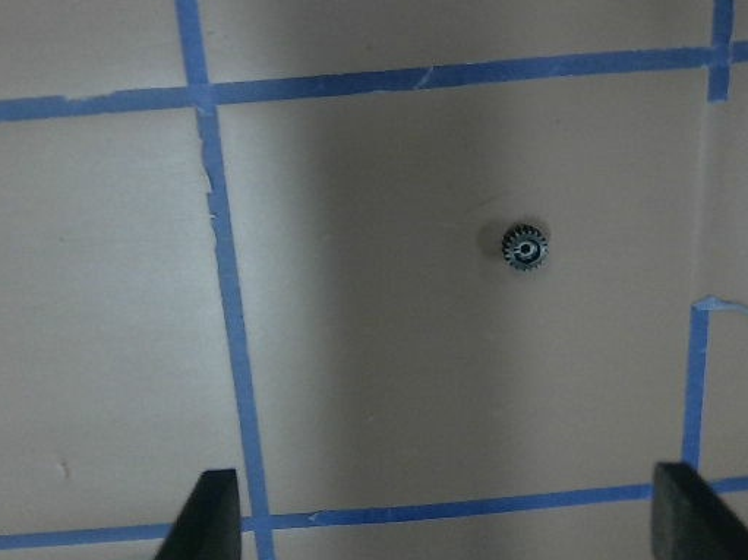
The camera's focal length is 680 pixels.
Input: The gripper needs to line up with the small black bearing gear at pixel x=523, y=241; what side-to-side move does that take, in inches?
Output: Right 2.1 in
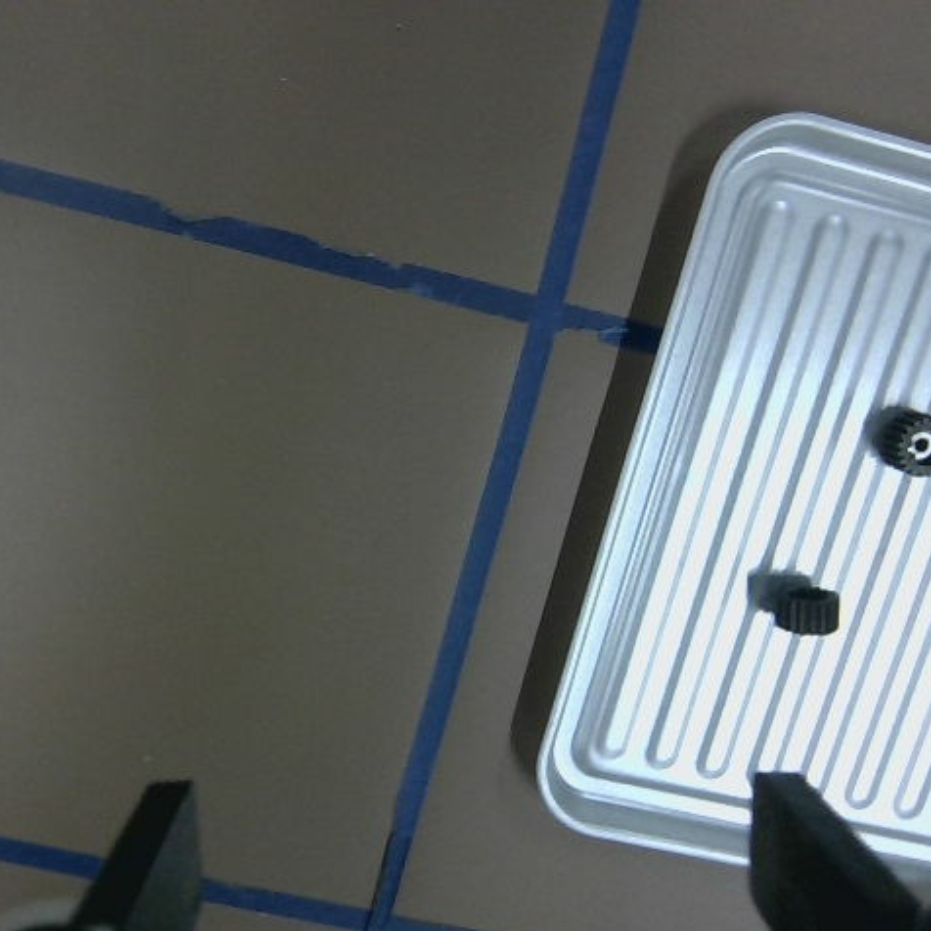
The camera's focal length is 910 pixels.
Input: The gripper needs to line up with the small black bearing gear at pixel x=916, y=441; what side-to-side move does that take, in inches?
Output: Right 6.6 in
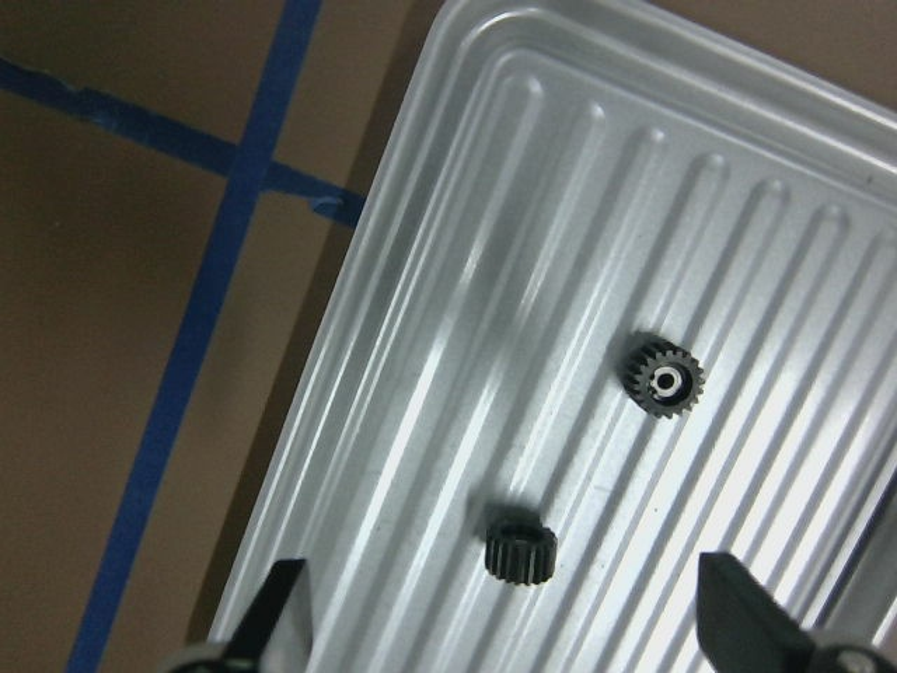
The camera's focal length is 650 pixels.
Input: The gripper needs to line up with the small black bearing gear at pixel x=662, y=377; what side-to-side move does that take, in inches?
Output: Right 2.0 in
